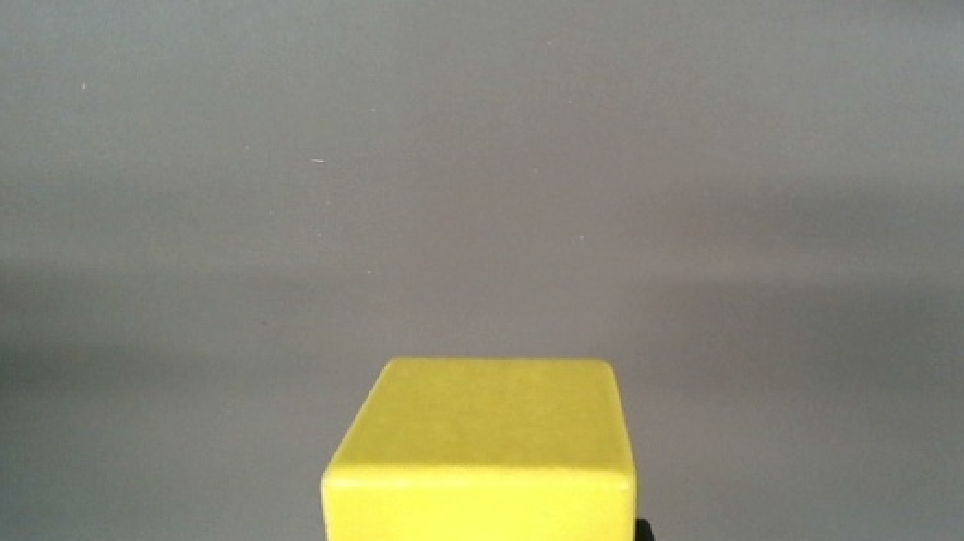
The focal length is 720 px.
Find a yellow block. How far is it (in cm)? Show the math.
Location: (481, 475)
Edges: (327, 537), (632, 537)
Apparent size = 632 − 327 = 305 px
True size ≈ 4.8 cm
Distance = focal length × true size ÷ apparent size = 720 × 4.8 ÷ 305 = 11.3 cm
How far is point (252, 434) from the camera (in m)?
0.46
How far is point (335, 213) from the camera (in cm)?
41.0
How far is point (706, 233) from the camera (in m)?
0.41
